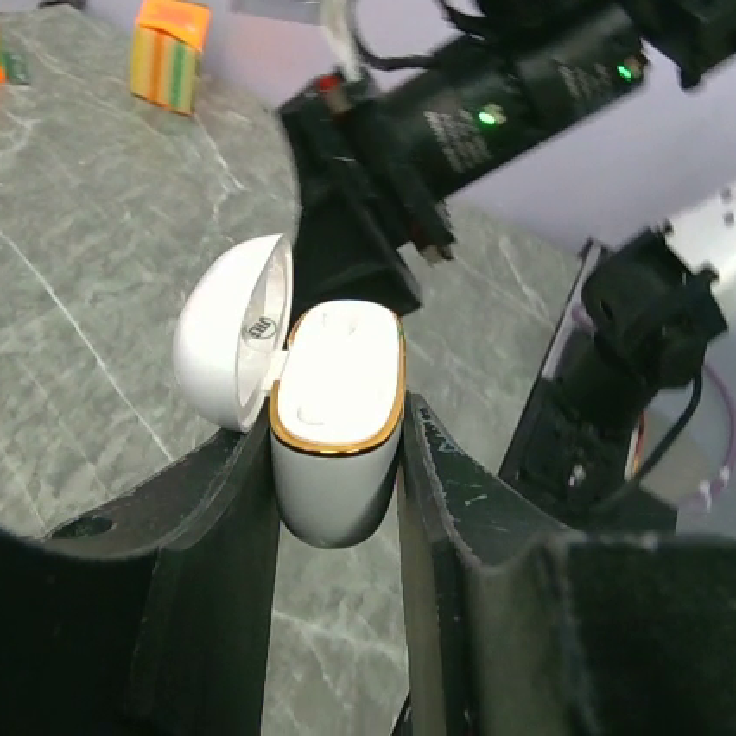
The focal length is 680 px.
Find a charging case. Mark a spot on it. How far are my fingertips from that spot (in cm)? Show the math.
Where the fingertips would meet: pixel (345, 406), depth ≈ 14.9 cm
Charging case: pixel (330, 380), depth ≈ 12.0 cm
Forward = object depth − fingertip depth = 12.0 − 14.9 = -2.9 cm
Right of the fingertips ≈ -0.1 cm
Down from the fingertips ≈ -0.8 cm
Total distance = √(forward² + right² + down²) = √((-2.9)² + (-0.1)² + (-0.8)²) = 3.0 cm
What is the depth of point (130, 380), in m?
0.430
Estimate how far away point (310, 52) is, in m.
0.784
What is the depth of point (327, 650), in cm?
34.0
